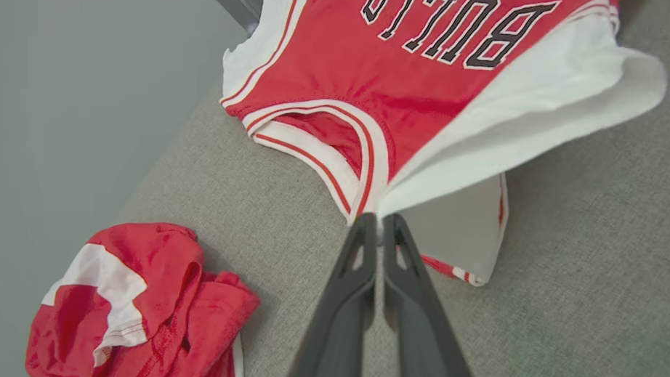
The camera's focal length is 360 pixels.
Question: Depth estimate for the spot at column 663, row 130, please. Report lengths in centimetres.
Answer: Somewhere near 18.3 centimetres.

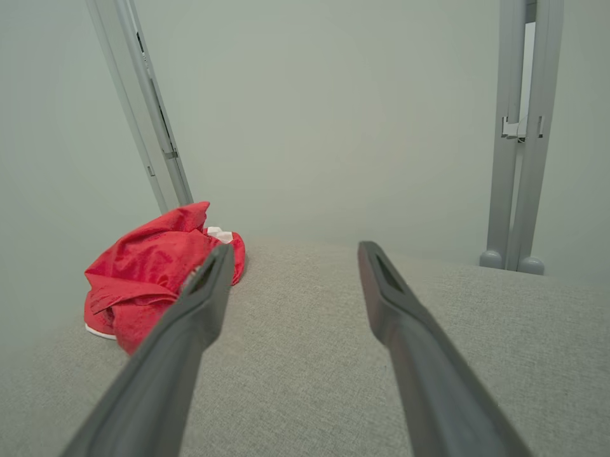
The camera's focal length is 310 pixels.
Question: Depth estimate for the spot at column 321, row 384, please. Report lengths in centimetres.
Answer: Somewhere near 26.4 centimetres.

